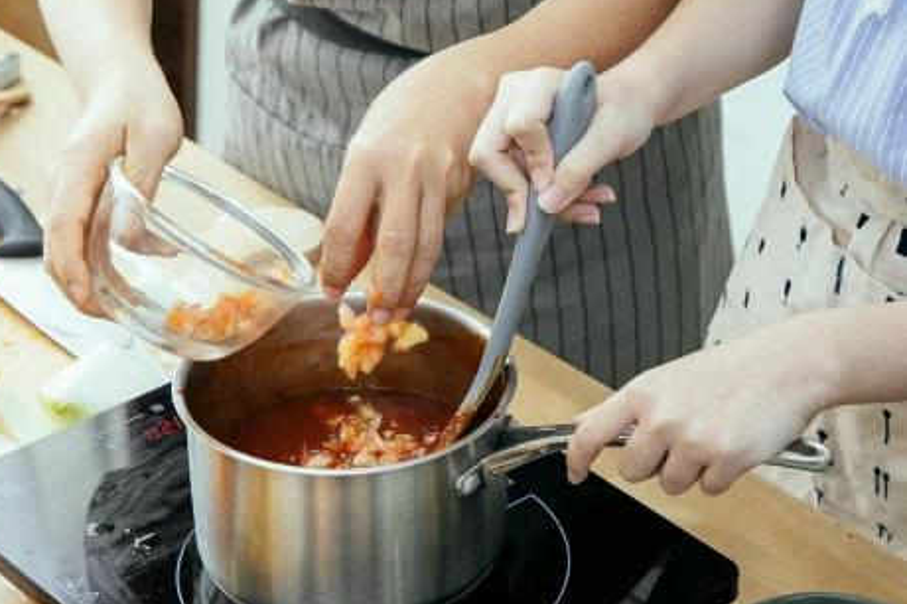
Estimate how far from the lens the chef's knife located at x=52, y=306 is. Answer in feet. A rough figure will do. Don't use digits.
Five feet.

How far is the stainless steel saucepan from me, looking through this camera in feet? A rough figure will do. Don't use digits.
Four feet.

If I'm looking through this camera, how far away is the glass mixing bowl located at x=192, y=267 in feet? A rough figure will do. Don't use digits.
Four feet.

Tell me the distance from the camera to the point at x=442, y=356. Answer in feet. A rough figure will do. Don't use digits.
Four feet.

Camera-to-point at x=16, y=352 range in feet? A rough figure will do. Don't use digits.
Five feet.

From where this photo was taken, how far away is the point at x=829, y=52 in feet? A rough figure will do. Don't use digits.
Five feet.

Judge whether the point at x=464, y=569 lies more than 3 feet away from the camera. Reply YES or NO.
YES.

